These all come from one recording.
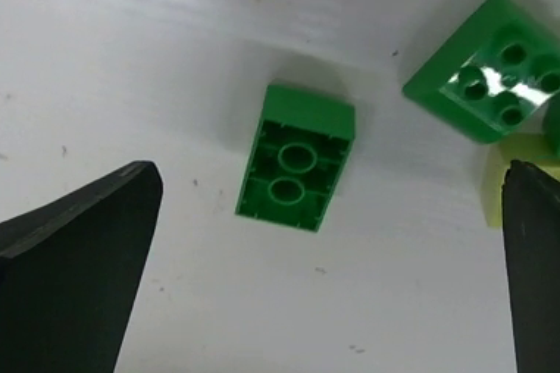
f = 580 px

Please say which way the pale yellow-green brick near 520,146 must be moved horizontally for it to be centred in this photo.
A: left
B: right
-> A
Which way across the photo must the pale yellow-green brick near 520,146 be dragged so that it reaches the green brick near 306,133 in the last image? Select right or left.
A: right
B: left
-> B
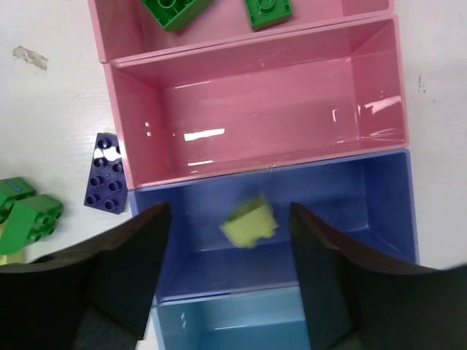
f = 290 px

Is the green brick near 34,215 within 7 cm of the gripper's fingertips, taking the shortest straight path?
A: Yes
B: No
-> B
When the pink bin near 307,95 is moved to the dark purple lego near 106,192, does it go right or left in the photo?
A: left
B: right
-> A
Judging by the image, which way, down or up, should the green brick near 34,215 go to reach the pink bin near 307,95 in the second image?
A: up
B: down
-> A
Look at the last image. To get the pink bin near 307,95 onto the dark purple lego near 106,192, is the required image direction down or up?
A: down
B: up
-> A
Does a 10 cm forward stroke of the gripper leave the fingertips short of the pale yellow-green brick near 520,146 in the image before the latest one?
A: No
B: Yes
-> A
